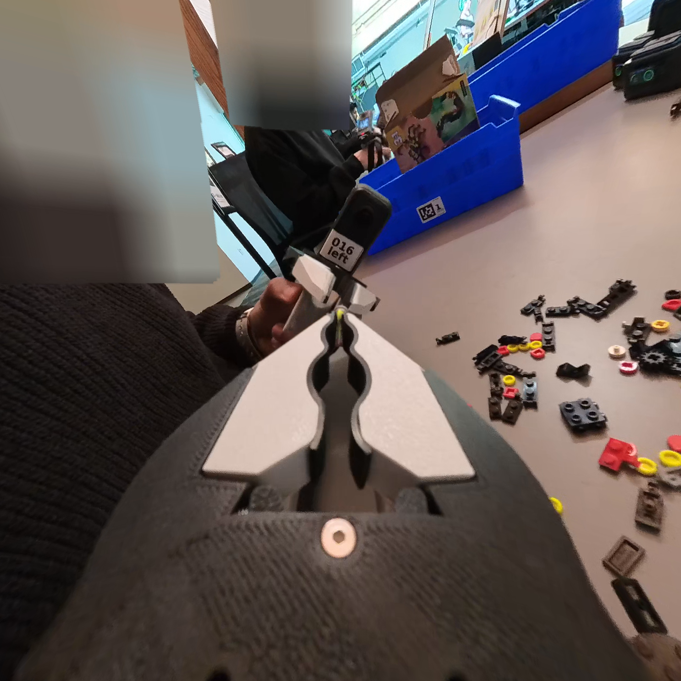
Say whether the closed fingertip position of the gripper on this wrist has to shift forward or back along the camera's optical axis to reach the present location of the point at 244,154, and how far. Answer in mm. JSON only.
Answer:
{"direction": "forward", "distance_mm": 1106}

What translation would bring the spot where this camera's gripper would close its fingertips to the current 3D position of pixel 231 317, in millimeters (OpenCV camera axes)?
(-124, -11, 173)

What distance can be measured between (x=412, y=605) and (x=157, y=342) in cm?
25.2

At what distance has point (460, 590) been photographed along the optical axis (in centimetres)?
4.4

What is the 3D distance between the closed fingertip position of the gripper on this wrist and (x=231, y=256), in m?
4.352

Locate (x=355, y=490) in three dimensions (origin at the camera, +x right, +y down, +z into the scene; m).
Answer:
(0.012, 0.115, 0.220)

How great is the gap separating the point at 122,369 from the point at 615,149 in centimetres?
59.2

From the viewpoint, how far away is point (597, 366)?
19.0 centimetres

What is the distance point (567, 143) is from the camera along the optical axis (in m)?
0.452

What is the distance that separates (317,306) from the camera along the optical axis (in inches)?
8.74

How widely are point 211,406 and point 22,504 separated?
4.80 inches

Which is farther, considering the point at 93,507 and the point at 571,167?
the point at 571,167

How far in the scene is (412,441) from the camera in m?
0.071

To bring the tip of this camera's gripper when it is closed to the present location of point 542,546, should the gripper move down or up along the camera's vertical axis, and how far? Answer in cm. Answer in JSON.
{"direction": "down", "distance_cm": 5.2}

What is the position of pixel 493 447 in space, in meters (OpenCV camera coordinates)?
(0.037, 0.026, 0.070)

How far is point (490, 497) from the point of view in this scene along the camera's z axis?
6.0 cm

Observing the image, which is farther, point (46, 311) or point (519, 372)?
point (519, 372)

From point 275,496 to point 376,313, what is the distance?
0.349 metres

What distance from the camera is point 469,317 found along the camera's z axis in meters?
0.289

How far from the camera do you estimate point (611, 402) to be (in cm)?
17.1

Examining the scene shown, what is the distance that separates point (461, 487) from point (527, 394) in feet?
0.561

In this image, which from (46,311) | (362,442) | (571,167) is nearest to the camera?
(362,442)

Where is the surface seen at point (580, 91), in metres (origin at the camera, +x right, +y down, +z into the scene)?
(0.473, -0.491, 0.564)

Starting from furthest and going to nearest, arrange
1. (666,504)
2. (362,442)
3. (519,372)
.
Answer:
(519,372), (666,504), (362,442)

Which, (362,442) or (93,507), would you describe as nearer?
(362,442)

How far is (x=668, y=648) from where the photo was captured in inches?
4.09

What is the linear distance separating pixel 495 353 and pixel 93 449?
0.279 metres
